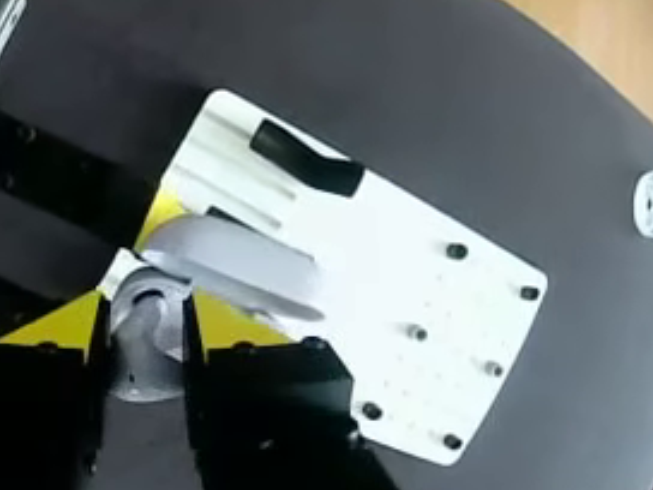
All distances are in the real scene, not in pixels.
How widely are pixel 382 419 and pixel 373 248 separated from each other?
4.83 inches

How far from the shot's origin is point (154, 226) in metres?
0.119

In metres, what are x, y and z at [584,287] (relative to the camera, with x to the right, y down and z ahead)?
(0.230, 0.050, 0.407)

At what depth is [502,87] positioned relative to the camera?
0.375 meters

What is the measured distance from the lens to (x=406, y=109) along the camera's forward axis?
0.349m

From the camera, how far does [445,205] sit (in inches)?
14.17

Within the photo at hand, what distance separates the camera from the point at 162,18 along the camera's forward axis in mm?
298

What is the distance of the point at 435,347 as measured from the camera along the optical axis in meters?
0.357

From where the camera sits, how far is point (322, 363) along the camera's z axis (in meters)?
0.089

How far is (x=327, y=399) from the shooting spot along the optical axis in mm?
82

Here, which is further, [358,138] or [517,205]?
[517,205]

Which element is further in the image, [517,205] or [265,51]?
[517,205]

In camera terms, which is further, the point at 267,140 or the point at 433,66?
the point at 433,66

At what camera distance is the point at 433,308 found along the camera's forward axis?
355 mm

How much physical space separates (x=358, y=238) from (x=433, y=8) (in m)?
0.183

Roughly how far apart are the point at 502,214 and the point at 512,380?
0.435 feet

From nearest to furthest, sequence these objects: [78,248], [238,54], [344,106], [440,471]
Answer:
[78,248] → [238,54] → [344,106] → [440,471]

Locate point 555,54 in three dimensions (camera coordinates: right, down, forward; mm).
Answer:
(212, -146, 394)

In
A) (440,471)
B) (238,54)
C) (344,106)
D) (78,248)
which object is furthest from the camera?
(440,471)

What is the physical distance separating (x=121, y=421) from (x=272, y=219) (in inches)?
6.47

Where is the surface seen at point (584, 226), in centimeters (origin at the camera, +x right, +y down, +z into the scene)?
(22.8, 0.0, 40.5)

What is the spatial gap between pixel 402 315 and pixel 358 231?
0.067 metres

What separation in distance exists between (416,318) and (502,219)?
0.328ft
